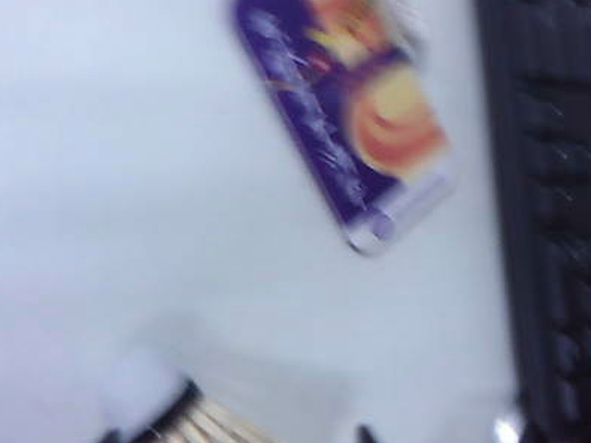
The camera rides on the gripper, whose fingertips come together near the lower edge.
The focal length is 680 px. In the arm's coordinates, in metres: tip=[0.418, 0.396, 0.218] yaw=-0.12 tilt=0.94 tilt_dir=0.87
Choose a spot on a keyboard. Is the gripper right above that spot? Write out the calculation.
Keyboard: pixel (585, 117)
Going straight down, the gripper lands at: (16, 362)
Error right in the image ~ 0.229 m
Error up in the image ~ 0.105 m
Image right, in the arm's axes = (cos(yaw), sin(yaw)) = (cos(-0.12), sin(-0.12)) = (0.993, -0.120)
Image up, in the arm's axes = (-sin(yaw), cos(yaw)) = (0.120, 0.993)
Move = error right * image right + error up * image up = 0.229 * (0.993, -0.120) + 0.105 * (0.120, 0.993) = (0.240, 0.077) m
New position = tip + move = (0.418, 0.396) + (0.240, 0.077) = (0.658, 0.473) m
Length of the move = sqrt(0.240**2 + 0.077**2) = 0.252 m
Lined up (within 0.02 m)? 0.252 >= 0.02, so no
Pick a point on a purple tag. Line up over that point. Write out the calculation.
Purple tag: pixel (338, 123)
Going straight down, the gripper lands at: (16, 362)
Error right in the image ~ 0.106 m
Error up in the image ~ 0.087 m
Image right, in the arm's axes = (cos(yaw), sin(yaw)) = (cos(-0.12), sin(-0.12)) = (0.993, -0.120)
Image up, in the arm's axes = (-sin(yaw), cos(yaw)) = (0.120, 0.993)
Move = error right * image right + error up * image up = 0.106 * (0.993, -0.120) + 0.087 * (0.120, 0.993) = (0.116, 0.074) m
New position = tip + move = (0.418, 0.396) + (0.116, 0.074) = (0.534, 0.470) m
Length of the move = sqrt(0.116**2 + 0.074**2) = 0.138 m
Lined up already (within 0.02 m)? 0.138 >= 0.02, so no
